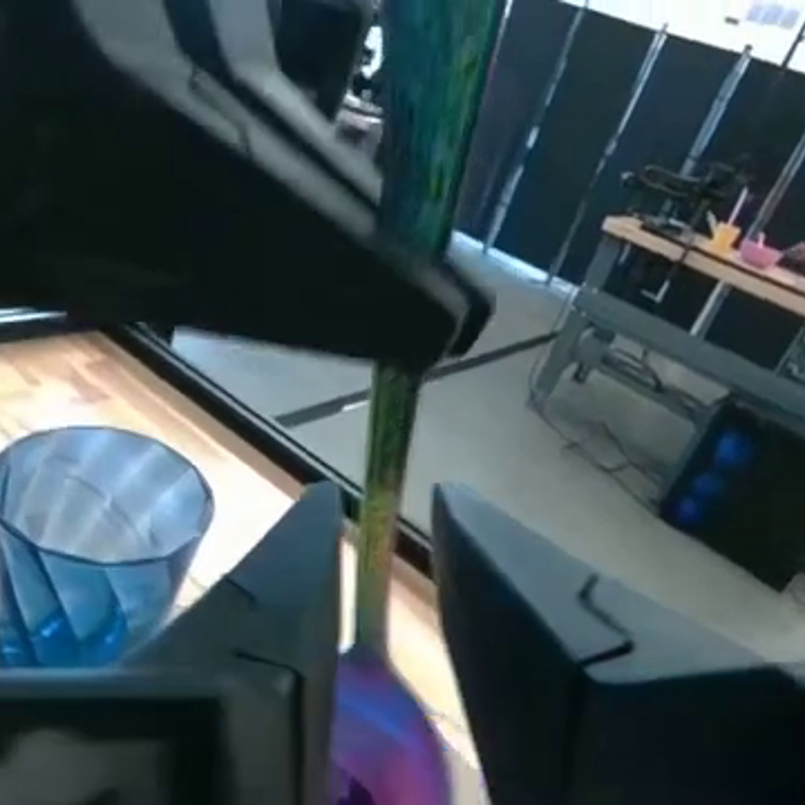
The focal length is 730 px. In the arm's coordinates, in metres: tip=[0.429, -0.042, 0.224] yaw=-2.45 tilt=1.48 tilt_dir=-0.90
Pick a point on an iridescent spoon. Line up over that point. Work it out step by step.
Iridescent spoon: at (441, 63)
Where the gripper would land: (402, 518)
Gap right in the image ≈ -0.013 m (as if seen from straight overhead; perspective puts the point's pixel right of the landing spot)
Gap up in the image ≈ 0.006 m
Image right, in the arm's axes = (cos(yaw), sin(yaw)) = (cos(-2.45), sin(-2.45)) = (-0.770, -0.638)
Image up, in the arm's axes = (-sin(yaw), cos(yaw)) = (0.638, -0.770)
Move = gap right × image right + gap up × image up = -0.013 × (-0.770, -0.638) + 0.006 × (0.638, -0.770) = (0.014, 0.004) m
Target = tip + move = (0.429, -0.042) + (0.014, 0.004) = (0.443, -0.038) m
Distance to move = √(0.014² + 0.004²) = 0.015 m
Already lined up (within 0.02 m)? 0.015 < 0.02, so yes
